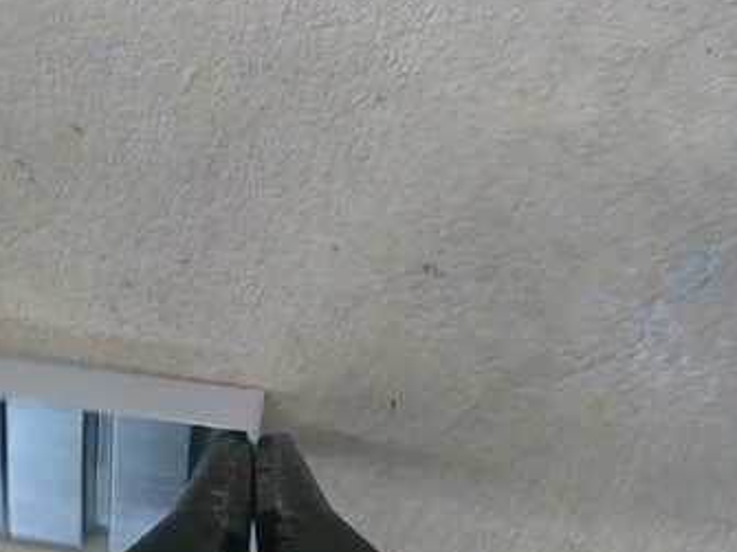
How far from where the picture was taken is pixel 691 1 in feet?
0.422

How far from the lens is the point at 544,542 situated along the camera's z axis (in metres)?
0.161

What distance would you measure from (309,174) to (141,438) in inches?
1.88

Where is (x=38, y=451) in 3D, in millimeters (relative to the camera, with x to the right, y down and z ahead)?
(-52, 27, 143)

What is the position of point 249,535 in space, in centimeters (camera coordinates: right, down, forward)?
(-1.4, 2.9, 10.6)

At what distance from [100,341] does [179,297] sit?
0.052ft

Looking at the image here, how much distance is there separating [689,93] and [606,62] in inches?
0.46

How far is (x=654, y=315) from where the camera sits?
145mm

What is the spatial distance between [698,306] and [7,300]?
0.345ft

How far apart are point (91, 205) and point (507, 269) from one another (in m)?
0.062

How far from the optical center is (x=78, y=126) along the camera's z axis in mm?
137

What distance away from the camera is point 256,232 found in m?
0.142

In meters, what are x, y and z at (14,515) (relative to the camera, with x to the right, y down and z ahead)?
(-0.058, 0.039, 0.147)

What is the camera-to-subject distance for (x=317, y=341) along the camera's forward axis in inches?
5.85

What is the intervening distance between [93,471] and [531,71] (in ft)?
0.289

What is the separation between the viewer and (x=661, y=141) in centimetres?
13.5

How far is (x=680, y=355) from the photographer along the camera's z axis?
0.483ft

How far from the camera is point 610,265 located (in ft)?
0.466
